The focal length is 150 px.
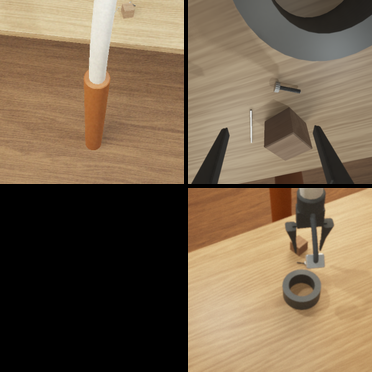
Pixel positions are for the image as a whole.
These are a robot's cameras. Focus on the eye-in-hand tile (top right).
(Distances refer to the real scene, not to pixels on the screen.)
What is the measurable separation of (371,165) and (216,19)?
205.4 cm

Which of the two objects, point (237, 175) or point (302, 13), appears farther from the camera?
point (237, 175)

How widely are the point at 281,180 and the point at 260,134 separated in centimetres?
29.3

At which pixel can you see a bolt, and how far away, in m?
(279, 87), 0.161 m

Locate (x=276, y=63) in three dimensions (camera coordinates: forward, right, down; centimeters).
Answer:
(15.6, -0.4, -2.9)

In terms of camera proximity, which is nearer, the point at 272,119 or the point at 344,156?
the point at 272,119

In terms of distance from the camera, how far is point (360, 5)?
0.102 m

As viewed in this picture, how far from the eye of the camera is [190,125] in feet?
0.668

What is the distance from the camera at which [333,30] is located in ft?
0.313

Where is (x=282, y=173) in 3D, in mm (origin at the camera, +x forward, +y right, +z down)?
(304, 4, 164)

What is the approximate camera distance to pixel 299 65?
0.159 m

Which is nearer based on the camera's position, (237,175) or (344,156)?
(344,156)

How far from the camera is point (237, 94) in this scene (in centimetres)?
17.7

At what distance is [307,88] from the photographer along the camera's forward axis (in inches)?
7.00

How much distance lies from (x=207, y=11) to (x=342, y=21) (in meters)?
0.107

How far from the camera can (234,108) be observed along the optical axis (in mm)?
190

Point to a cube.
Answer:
[286,135]

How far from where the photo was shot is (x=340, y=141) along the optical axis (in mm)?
248

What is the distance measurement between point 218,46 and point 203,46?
1.3 cm
